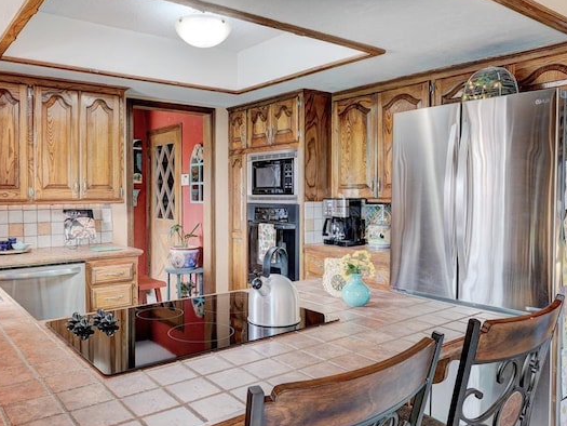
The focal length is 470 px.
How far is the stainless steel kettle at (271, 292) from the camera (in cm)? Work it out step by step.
Endpoints: (274, 246), (274, 328)
Real size ≈ 28.2 cm
Size in the image = 328 − 246 = 82 px
Distance from the camera = focal length × real size / size in the image = 470 × 28.2 / 82 = 161.6 cm
